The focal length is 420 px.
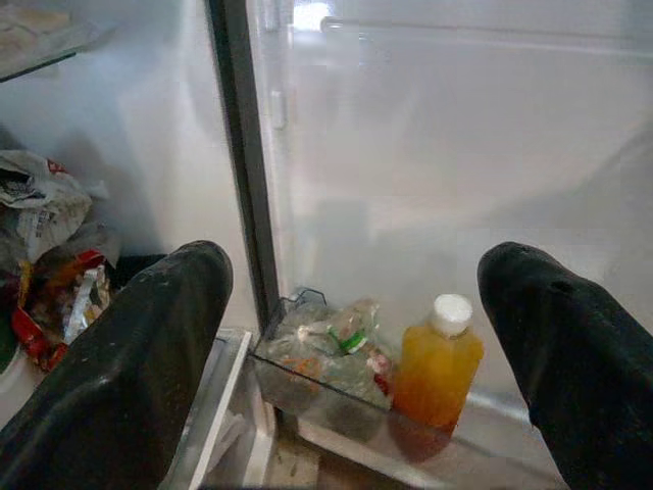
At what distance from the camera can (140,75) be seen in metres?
0.373

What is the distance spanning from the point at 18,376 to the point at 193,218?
8.24 inches

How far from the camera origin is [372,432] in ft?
1.403

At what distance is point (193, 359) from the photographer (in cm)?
8.0

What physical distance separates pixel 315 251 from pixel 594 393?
382 mm

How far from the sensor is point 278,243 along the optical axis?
450 millimetres

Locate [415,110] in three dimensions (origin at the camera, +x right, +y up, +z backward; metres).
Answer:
(0.067, 0.106, -0.326)

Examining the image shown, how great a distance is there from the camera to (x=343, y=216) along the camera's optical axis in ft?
1.327

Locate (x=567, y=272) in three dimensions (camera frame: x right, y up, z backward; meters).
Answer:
(0.046, -0.005, -0.081)

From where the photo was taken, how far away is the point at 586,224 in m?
0.329

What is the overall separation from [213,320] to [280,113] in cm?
30.1

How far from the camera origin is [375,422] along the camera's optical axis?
41.1 cm

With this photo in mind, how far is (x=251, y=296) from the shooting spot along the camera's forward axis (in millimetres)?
522

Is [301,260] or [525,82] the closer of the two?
[525,82]

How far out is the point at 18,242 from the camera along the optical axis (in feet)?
1.249

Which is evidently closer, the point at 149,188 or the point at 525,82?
the point at 525,82

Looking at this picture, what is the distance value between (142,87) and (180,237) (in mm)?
168

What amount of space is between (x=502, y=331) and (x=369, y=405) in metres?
0.328

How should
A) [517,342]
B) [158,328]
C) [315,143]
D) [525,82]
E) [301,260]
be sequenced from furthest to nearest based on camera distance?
[301,260]
[315,143]
[525,82]
[517,342]
[158,328]

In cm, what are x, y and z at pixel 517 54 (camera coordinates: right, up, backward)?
(13.0, 13.3, -28.8)

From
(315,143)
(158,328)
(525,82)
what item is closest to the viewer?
(158,328)

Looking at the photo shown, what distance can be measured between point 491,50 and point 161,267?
0.291 metres

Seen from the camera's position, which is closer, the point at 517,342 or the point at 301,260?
the point at 517,342
